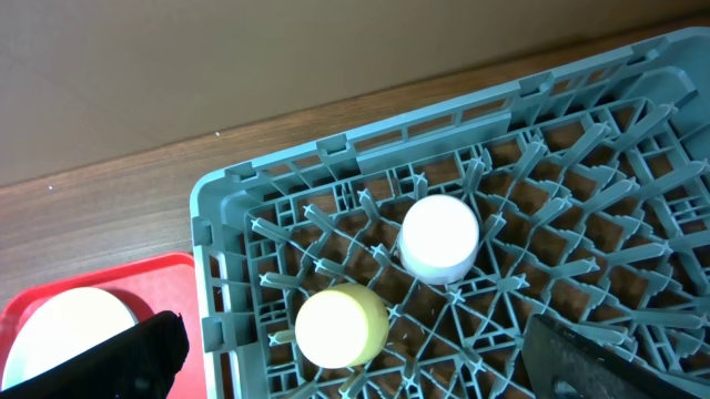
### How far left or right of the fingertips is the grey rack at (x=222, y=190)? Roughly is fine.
136 millimetres left.

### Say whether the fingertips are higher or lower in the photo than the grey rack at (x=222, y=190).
Lower.

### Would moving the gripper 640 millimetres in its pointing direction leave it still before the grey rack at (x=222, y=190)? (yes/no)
No.

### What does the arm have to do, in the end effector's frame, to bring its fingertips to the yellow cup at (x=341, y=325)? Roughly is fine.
9 millimetres left, 128 millimetres down, 134 millimetres forward.

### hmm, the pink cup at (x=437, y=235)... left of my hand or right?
Right.

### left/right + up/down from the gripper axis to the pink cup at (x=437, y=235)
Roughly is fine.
64 millimetres right, 68 millimetres down.

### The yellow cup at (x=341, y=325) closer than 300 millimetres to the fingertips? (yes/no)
Yes.

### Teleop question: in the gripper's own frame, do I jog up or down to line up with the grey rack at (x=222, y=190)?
Down.

